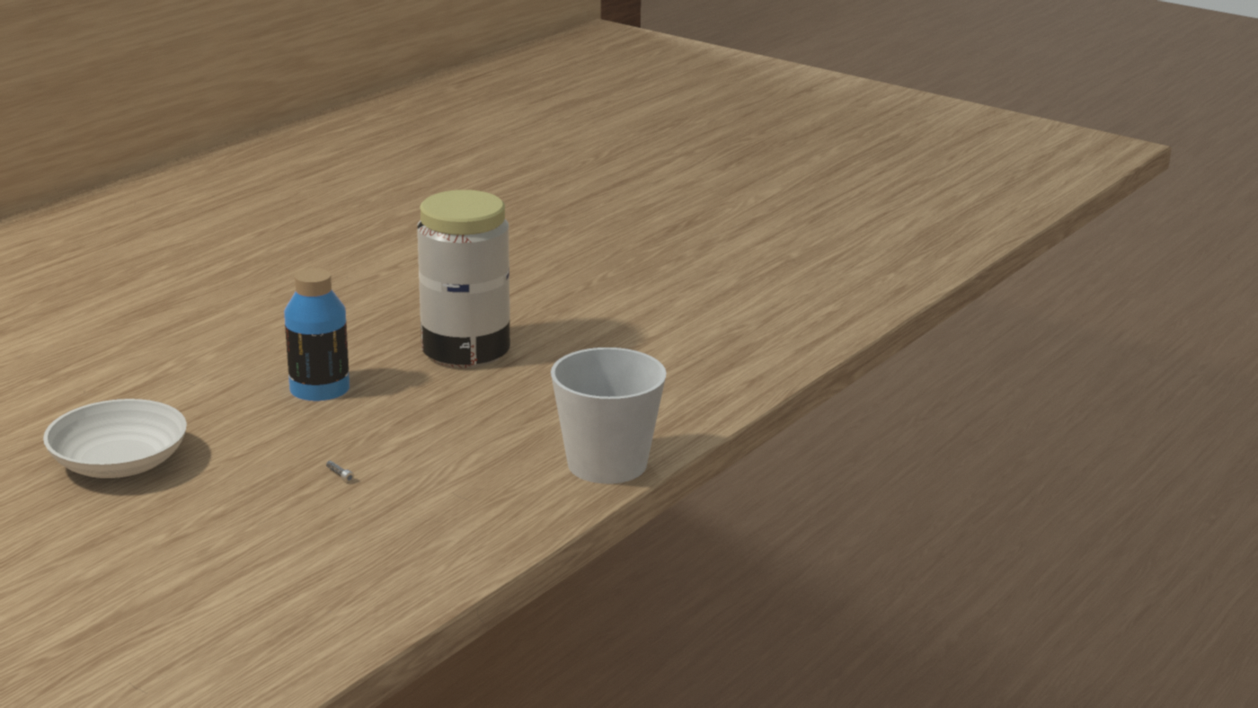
Length of the cup (longest side)?
(A) 0.2 m
(B) 0.4 m
(C) 0.7 m
(D) 0.1 m
D
What would a ruler say the bottle is, lengthwise? [m] A rough figure will do.
0.1 m
Width of the cup greater than 0.19 m?
(A) Yes
(B) No
B
